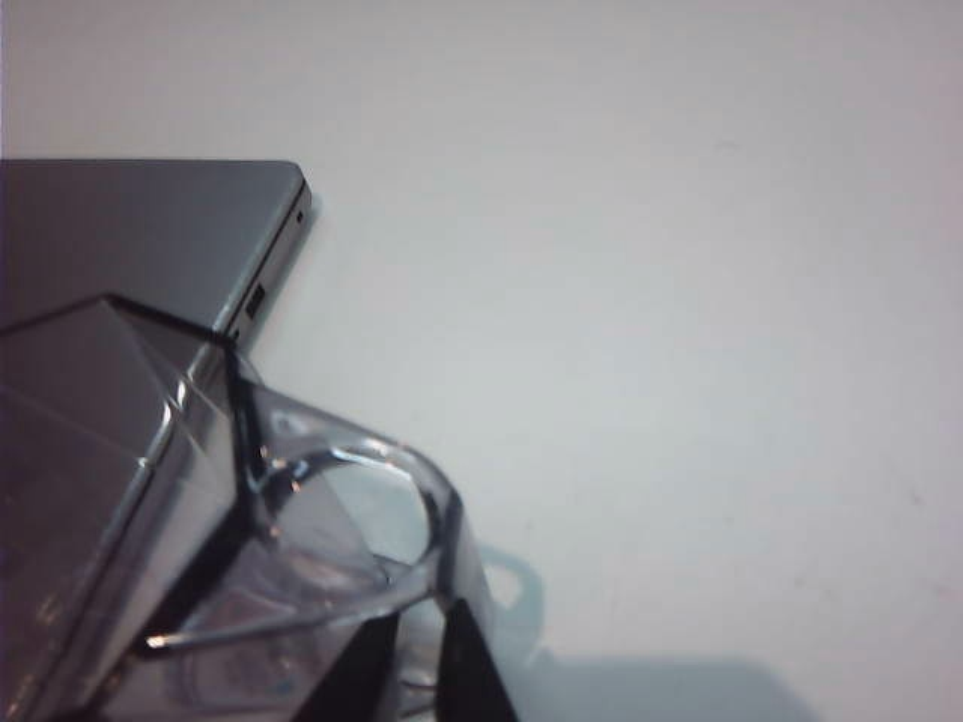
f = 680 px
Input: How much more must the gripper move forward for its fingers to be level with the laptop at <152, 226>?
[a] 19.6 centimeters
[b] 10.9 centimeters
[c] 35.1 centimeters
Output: a
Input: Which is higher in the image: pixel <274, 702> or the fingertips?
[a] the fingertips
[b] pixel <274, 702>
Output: a
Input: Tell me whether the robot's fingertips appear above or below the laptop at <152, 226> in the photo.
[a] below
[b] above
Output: a
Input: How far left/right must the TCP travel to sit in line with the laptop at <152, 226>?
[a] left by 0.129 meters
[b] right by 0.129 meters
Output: a
